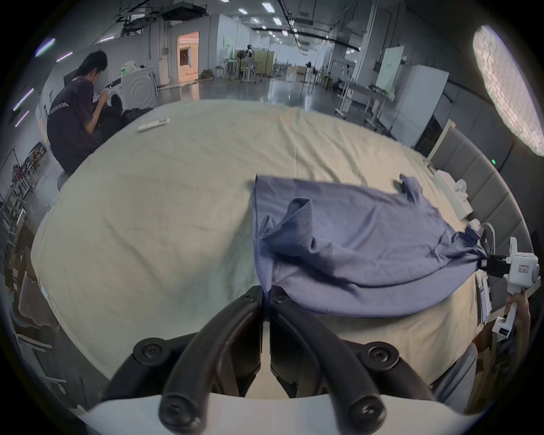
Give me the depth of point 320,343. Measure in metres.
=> Point 320,343 sits about 0.050m away.
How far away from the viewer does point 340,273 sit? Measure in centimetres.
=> Roughly 20.8cm from the viewpoint.
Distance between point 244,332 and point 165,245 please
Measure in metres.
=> That's roughly 0.226m.
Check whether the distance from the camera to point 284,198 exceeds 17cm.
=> Yes.
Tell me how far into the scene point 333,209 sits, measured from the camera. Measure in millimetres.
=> I'd say 310mm.
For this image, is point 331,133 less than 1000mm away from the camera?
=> Yes.
